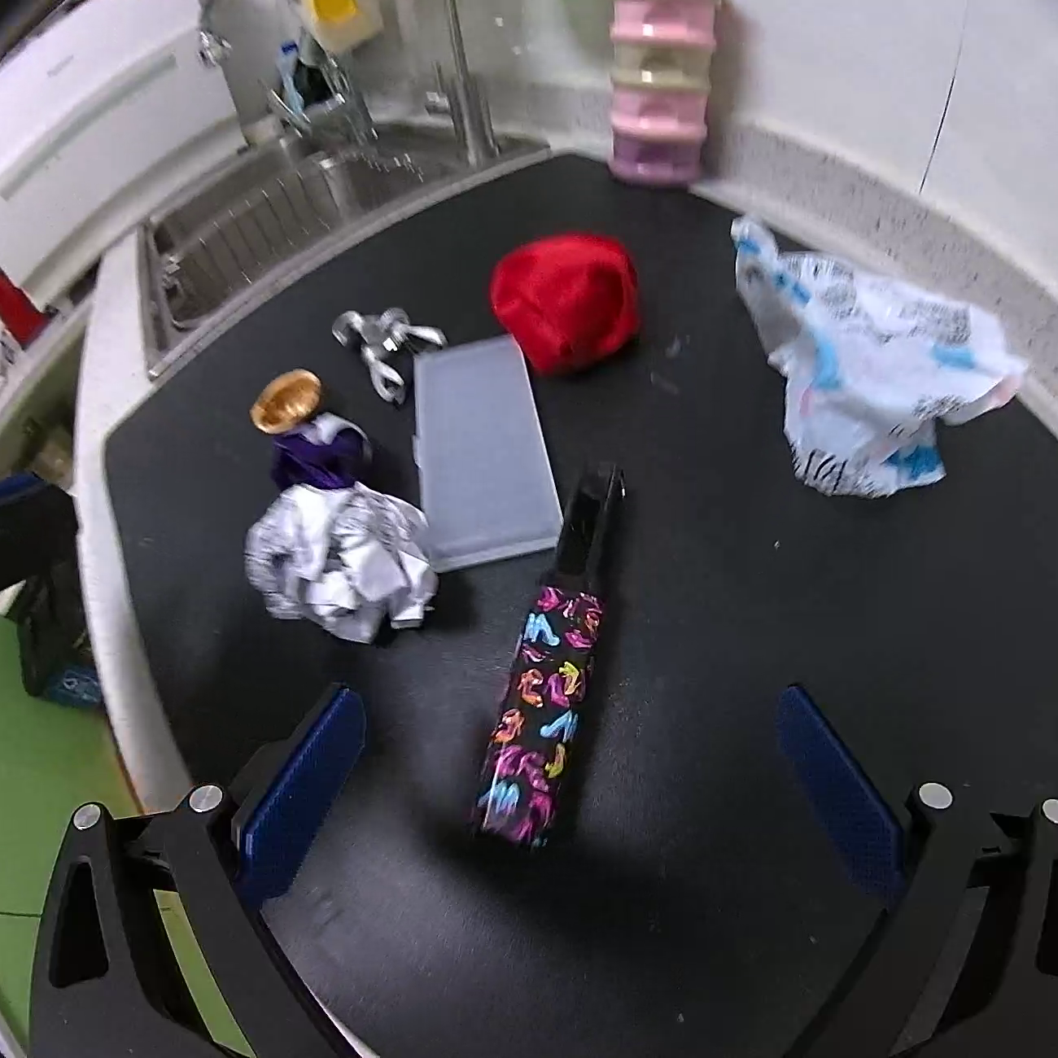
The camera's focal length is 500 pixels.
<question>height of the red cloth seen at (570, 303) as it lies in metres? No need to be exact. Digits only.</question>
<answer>0.05</answer>
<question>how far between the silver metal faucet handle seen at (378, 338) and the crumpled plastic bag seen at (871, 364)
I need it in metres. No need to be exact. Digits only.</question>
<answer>0.23</answer>
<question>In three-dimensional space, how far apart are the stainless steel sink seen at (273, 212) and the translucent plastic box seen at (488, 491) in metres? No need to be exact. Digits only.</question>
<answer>0.62</answer>
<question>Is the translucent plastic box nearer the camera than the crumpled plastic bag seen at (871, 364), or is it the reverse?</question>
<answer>crumpled plastic bag</answer>
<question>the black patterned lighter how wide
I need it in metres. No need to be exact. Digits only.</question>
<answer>0.02</answer>
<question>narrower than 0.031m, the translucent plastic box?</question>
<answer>No.</answer>
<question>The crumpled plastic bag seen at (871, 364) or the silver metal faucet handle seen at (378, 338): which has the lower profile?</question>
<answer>silver metal faucet handle</answer>
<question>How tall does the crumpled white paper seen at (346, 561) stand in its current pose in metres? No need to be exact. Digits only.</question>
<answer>0.05</answer>
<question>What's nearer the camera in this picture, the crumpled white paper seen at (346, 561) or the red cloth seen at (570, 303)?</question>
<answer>crumpled white paper</answer>
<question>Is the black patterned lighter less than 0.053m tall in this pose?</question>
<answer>Yes.</answer>
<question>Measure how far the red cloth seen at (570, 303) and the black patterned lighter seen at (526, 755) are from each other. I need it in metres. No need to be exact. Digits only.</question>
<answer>0.17</answer>
